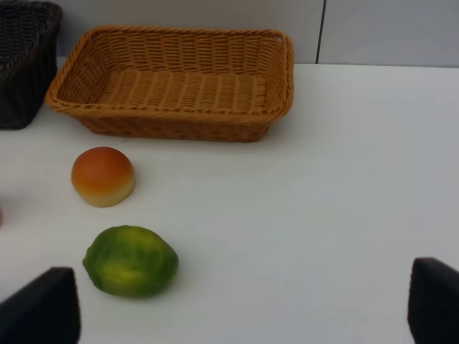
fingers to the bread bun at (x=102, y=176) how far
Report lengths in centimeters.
36.9 cm.
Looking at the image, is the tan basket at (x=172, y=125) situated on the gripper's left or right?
Left.
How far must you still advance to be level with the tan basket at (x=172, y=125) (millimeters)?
409 mm.
